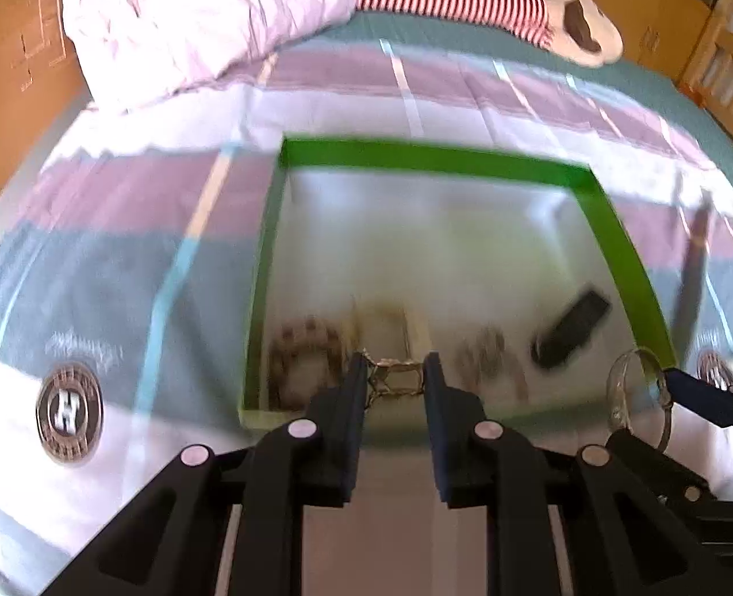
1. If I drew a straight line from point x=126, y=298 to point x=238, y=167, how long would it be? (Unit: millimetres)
169 millimetres
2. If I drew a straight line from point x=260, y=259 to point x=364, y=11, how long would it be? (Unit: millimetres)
799 millimetres
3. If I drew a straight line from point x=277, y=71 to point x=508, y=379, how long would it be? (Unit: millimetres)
505 millimetres
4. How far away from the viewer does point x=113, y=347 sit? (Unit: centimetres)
22.3 centimetres
